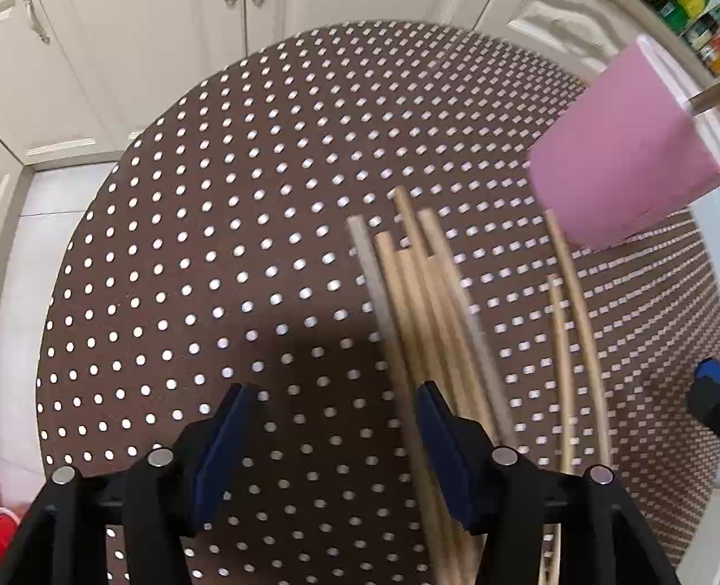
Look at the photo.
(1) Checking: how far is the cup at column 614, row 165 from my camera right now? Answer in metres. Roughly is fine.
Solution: 0.12 m
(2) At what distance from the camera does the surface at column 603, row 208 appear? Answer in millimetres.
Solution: 143 mm
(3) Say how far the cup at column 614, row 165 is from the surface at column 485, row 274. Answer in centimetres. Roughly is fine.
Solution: 9 cm
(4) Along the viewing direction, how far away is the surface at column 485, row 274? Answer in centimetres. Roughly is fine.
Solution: 15 cm
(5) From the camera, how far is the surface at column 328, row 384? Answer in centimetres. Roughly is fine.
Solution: 13 cm
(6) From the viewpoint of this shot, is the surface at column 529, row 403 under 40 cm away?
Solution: Yep
